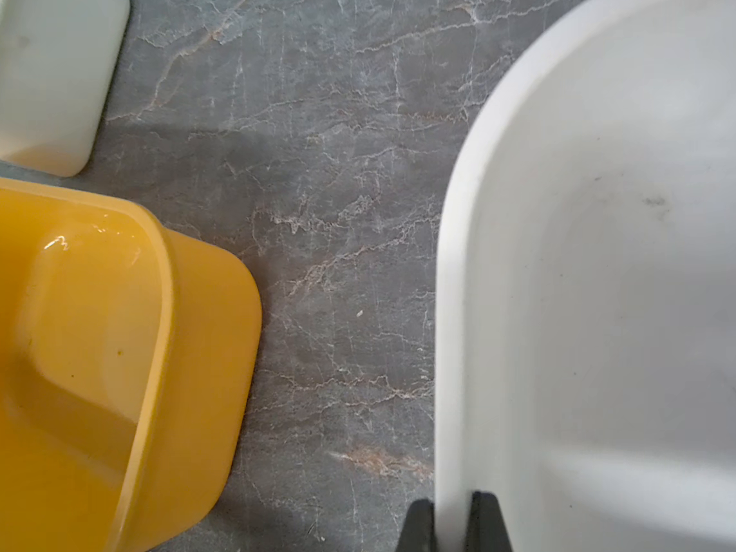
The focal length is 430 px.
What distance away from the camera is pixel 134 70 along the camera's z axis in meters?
0.36

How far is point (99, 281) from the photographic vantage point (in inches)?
13.02

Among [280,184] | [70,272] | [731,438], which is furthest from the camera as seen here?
[70,272]

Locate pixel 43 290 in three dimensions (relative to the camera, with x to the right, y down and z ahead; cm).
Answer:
(-22.4, 1.0, 35.7)

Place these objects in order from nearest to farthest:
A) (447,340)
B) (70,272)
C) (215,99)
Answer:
(447,340) < (215,99) < (70,272)

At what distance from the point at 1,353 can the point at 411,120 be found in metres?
0.32

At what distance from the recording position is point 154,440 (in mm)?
200

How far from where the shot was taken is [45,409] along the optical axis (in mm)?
334

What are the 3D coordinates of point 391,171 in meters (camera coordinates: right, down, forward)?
(0.014, -0.050, 0.226)

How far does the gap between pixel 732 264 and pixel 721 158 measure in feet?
0.10

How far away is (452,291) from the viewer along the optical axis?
8.7 cm

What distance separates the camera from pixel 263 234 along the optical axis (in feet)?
0.87

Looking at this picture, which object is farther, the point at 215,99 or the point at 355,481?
the point at 215,99

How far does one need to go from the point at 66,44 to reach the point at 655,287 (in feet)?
1.29

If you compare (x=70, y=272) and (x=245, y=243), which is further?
(x=70, y=272)

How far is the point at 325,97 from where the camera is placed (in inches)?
10.13

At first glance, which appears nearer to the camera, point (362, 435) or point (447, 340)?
point (447, 340)

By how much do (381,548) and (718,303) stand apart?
168 mm

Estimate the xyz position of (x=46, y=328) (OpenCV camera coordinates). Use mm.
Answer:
(-220, 36, 352)

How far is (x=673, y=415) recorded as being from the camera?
11.7 cm

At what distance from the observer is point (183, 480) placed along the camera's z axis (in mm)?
218

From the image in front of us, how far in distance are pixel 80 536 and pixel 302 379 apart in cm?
11.8

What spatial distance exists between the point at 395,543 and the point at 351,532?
0.075 feet
